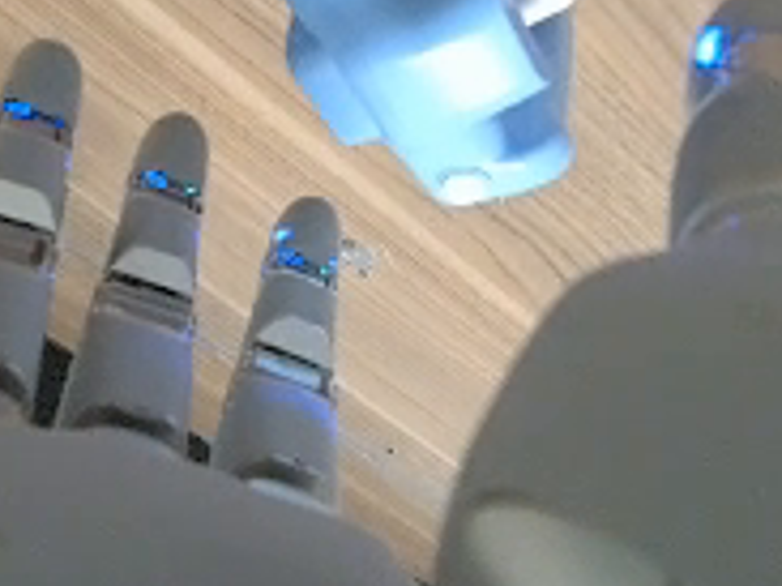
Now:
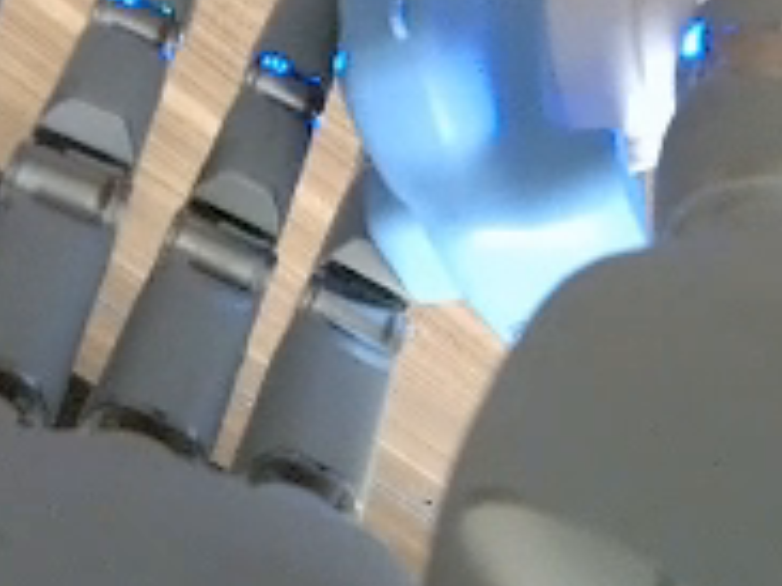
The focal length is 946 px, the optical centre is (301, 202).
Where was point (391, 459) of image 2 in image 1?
[351, 403]
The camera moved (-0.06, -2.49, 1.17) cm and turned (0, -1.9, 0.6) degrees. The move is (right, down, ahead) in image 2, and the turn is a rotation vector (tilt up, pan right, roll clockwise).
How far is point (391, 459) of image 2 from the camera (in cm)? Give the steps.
Same point in image 1: (351, 403)
Lens distortion: small, but non-square pixels can throw off triangulation
Depth ≈ 51.4 cm
